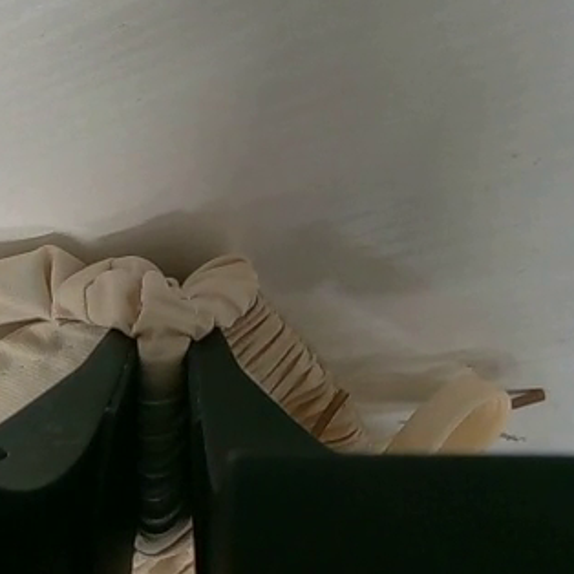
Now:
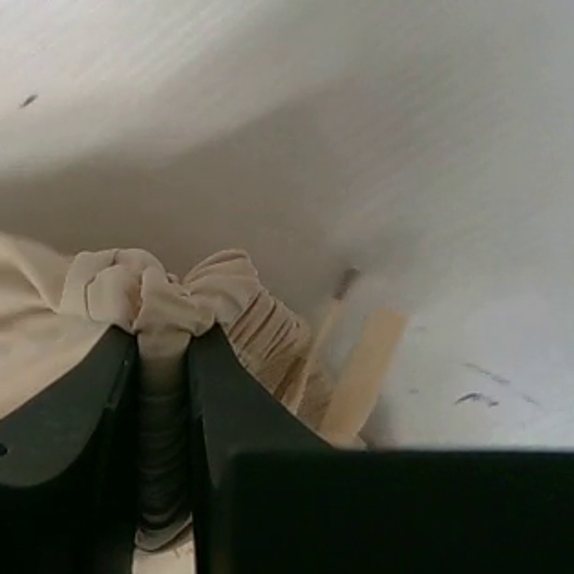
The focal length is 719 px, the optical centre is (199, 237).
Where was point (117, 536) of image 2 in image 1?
on the gripper
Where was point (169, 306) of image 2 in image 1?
moved
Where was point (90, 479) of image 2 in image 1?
on the gripper
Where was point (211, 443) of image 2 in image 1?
on the gripper
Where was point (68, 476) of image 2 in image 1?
on the gripper
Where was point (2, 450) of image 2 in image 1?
on the gripper
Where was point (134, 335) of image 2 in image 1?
on the gripper
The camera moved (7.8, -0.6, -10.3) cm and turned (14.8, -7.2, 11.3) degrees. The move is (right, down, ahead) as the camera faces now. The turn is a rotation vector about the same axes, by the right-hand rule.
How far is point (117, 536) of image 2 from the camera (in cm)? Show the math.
Match in image 1: it moves with the camera, so can't triangulate
Estimated depth: about 8.3 cm
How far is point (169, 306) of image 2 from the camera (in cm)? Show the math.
Match in image 1: it moved, so can't triangulate
Estimated depth: about 13.0 cm
